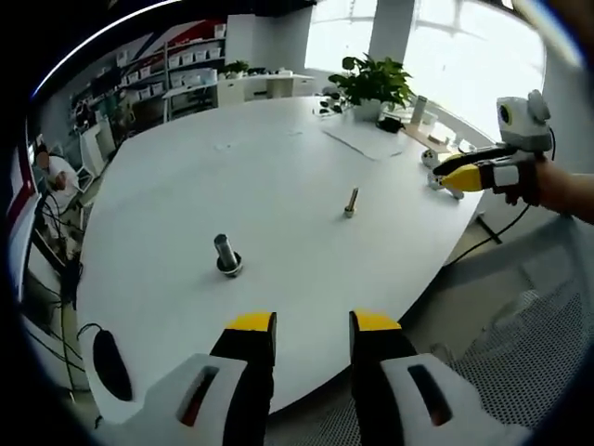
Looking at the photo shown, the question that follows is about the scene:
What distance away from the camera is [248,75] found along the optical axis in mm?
2680

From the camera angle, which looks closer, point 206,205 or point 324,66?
point 206,205

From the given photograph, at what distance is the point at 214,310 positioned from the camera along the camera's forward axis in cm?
22.1

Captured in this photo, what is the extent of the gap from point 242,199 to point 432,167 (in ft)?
2.053

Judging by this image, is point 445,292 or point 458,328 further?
point 445,292

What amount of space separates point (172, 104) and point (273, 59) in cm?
282.7

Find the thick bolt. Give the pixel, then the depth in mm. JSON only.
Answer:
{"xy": [226, 256], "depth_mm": 233}

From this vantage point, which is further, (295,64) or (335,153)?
(295,64)

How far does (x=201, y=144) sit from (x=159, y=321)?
0.543 m

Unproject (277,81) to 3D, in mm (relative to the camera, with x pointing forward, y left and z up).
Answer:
(2803, 575, 2601)

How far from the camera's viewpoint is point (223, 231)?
310 mm

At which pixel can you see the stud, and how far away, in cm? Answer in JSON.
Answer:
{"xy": [351, 202], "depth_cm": 35.2}

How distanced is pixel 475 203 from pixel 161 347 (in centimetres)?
86.7

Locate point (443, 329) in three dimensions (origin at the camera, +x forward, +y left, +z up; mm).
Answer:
(213, -199, -154)

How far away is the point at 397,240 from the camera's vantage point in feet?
1.110

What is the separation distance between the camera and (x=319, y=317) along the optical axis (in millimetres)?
234

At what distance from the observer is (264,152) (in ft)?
1.647

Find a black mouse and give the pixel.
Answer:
[109, 363]

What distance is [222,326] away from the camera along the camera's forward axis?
0.208 metres

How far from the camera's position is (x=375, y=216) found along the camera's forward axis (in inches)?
14.75
